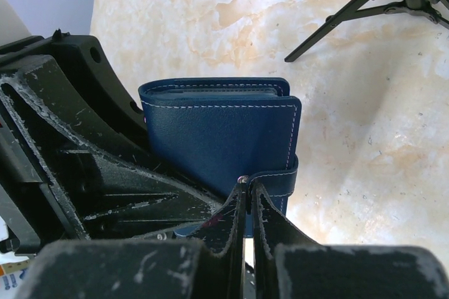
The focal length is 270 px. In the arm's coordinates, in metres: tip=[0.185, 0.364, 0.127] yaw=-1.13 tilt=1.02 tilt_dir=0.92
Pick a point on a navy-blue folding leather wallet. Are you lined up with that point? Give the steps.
Navy-blue folding leather wallet: at (223, 121)
Going straight down, the gripper lands at: (327, 174)
Offset right in the picture ~ 0.004 m
Offset up in the picture ~ 0.035 m
Picture right, in the arm's axes = (cos(yaw), sin(yaw)) = (cos(-1.13), sin(-1.13)) = (0.427, -0.904)
Picture up, in the arm's axes = (-sin(yaw), cos(yaw)) = (0.904, 0.427)
Move = offset right * picture right + offset up * picture up = 0.004 * (0.427, -0.904) + 0.035 * (0.904, 0.427) = (0.033, 0.011) m
Goal = tip + move = (0.185, 0.364) + (0.033, 0.011) = (0.218, 0.375) m
Length of the move = sqrt(0.033**2 + 0.011**2) = 0.035 m
Lined up (within 0.02 m)? 0.035 >= 0.02, so no
